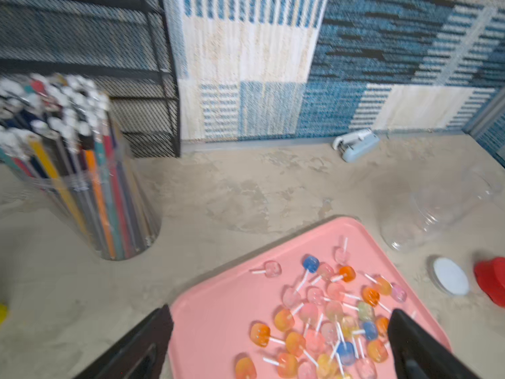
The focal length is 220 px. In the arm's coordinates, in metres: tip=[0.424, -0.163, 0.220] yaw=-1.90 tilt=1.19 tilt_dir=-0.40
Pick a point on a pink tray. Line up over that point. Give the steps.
Pink tray: at (215, 312)
Going straight down, the gripper lands at: (248, 369)
Offset right in the picture: about -0.043 m
Offset up in the picture: about 0.051 m
Picture right, in the arm's axes = (cos(yaw), sin(yaw)) = (cos(-1.90), sin(-1.90)) = (-0.323, -0.946)
Picture up, in the arm's axes = (-sin(yaw), cos(yaw)) = (0.946, -0.323)
Move = offset right * picture right + offset up * picture up = -0.043 * (-0.323, -0.946) + 0.051 * (0.946, -0.323) = (0.062, 0.024) m
New position = tip + move = (0.424, -0.163) + (0.062, 0.024) = (0.486, -0.139) m
Length of the move = sqrt(0.062^2 + 0.024^2) = 0.066 m
Lined up before moving (within 0.02 m)? 0.066 >= 0.02, so no
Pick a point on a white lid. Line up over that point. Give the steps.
White lid: at (451, 278)
Going straight down, the gripper lands at: (248, 369)
Offset right in the picture: about 0.297 m
Offset up in the picture: about 0.107 m
Picture right, in the arm's axes = (cos(yaw), sin(yaw)) = (cos(-1.90), sin(-1.90)) = (-0.323, -0.946)
Picture up, in the arm's axes = (-sin(yaw), cos(yaw)) = (0.946, -0.323)
Move = offset right * picture right + offset up * picture up = 0.297 * (-0.323, -0.946) + 0.107 * (0.946, -0.323) = (0.005, -0.316) m
New position = tip + move = (0.424, -0.163) + (0.005, -0.316) = (0.429, -0.479) m
Length of the move = sqrt(0.005^2 + (-0.316)^2) = 0.316 m
Lined up before moving (within 0.02 m)? 0.316 >= 0.02, so no
